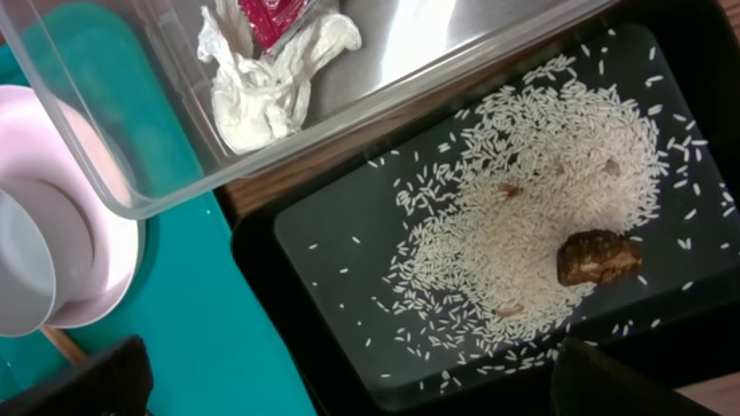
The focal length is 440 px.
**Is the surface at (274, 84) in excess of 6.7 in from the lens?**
Yes.

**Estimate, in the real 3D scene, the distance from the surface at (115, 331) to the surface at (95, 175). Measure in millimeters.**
214 mm or so.

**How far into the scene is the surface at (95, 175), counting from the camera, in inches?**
Its depth is about 7.6 in.

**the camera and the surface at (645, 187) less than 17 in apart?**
Yes.

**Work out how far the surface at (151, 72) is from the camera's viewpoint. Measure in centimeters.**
I'd estimate 28.3 cm.

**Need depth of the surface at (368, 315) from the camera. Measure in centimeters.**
It's roughly 29.9 cm from the lens.

